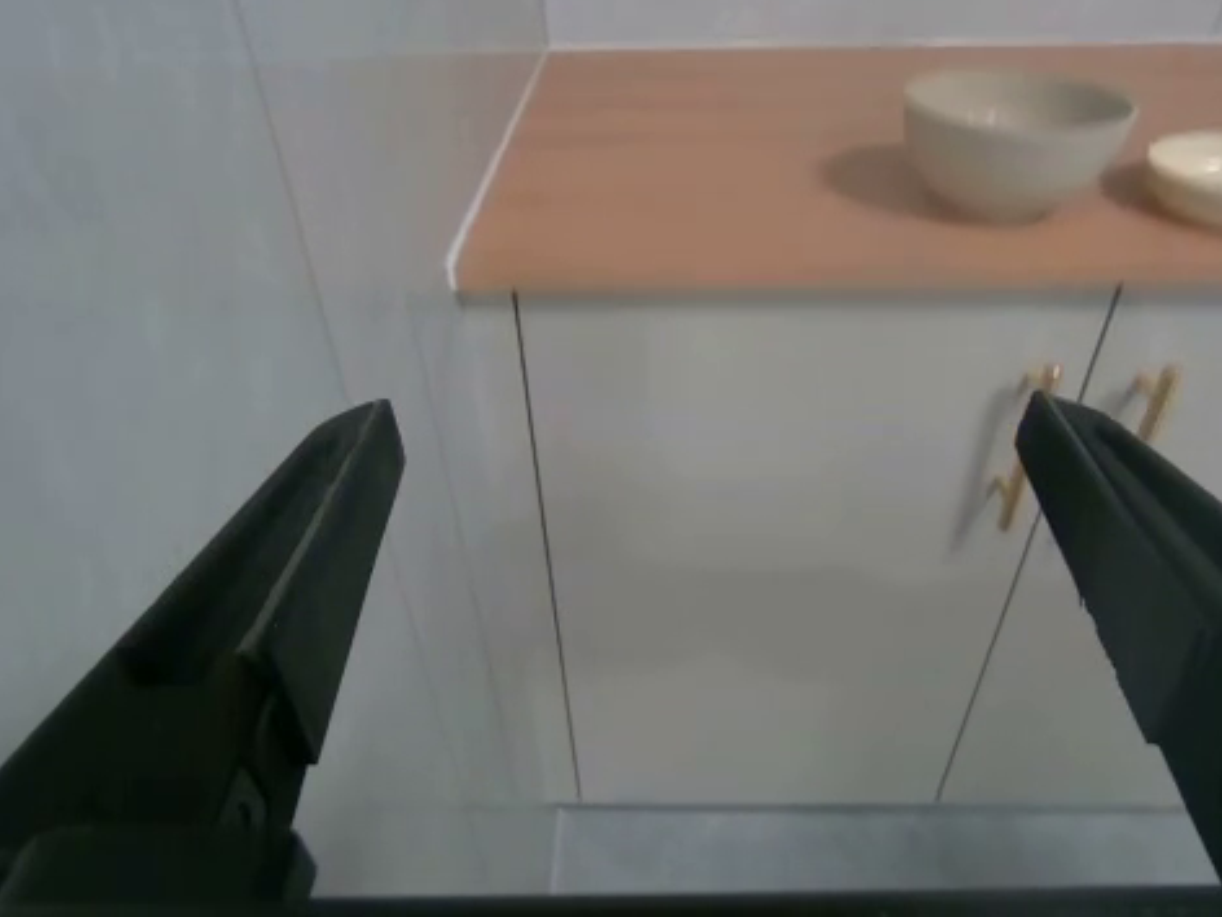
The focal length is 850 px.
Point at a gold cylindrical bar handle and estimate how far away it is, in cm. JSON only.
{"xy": [1153, 387], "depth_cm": 59.2}
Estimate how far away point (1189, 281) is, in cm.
52.4
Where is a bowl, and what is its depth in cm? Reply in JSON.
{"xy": [1013, 135], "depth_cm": 49.4}
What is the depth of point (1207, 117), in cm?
75.8
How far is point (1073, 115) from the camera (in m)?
0.575
